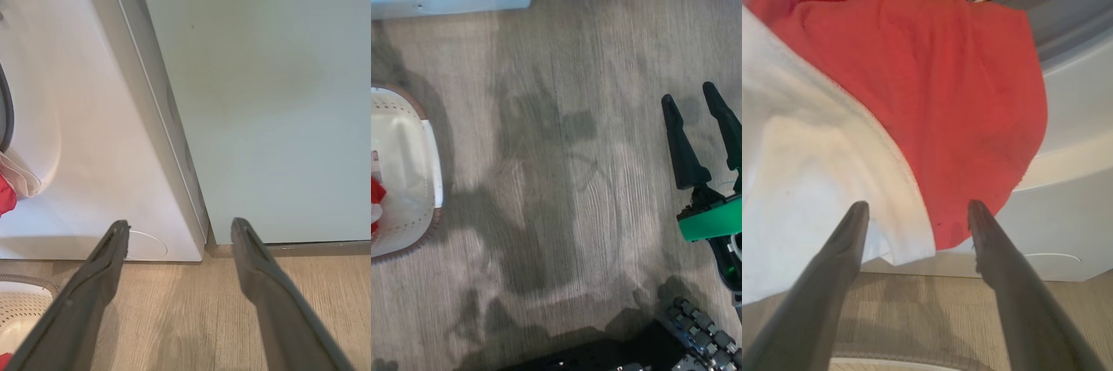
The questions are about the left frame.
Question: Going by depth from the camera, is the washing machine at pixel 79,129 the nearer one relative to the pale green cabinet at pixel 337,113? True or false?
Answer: False.

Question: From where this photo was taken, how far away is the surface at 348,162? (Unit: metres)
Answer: 0.268 metres.

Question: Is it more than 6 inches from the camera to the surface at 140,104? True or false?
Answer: True.

